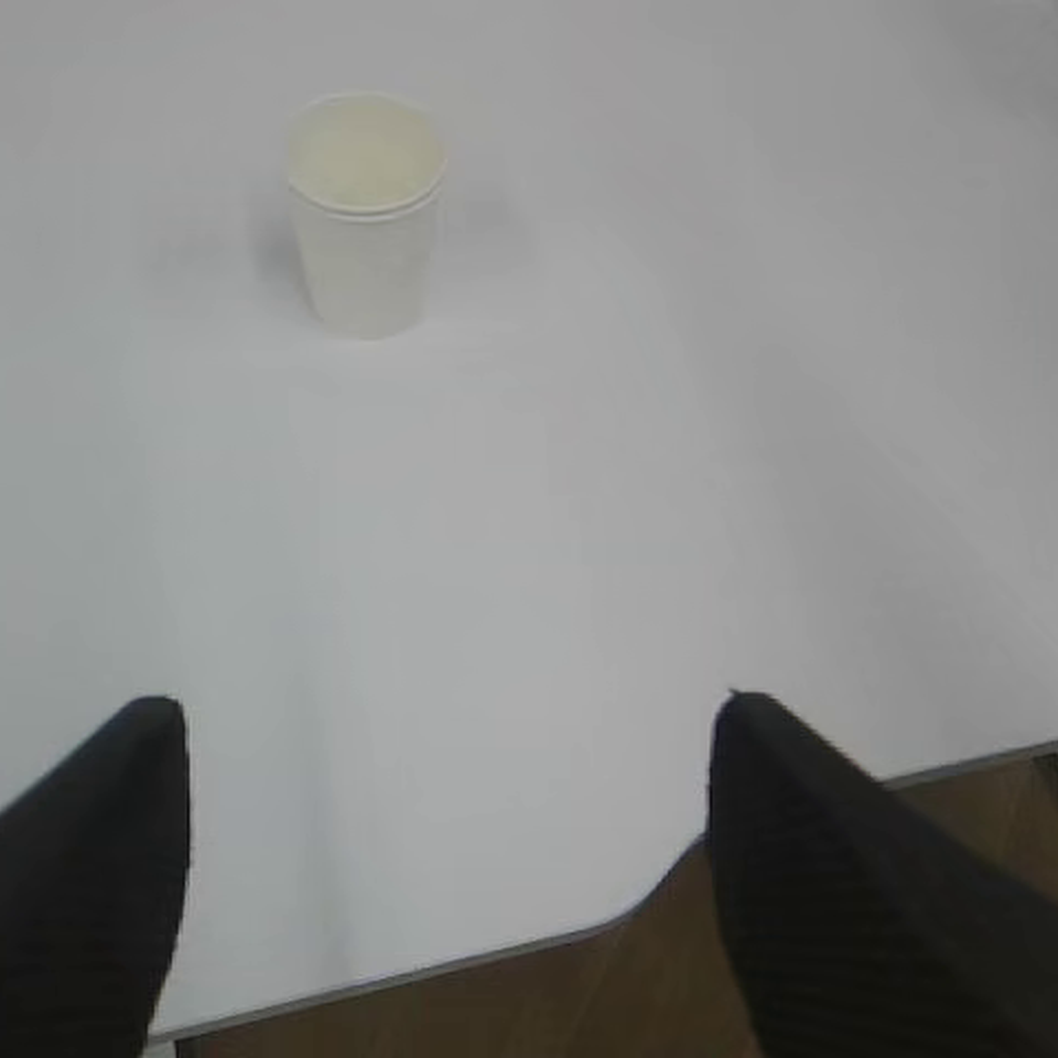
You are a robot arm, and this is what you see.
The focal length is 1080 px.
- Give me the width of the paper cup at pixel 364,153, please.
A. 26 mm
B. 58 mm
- B
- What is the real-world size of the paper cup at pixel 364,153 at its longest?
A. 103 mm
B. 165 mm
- A
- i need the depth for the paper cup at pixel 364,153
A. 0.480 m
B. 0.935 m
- A
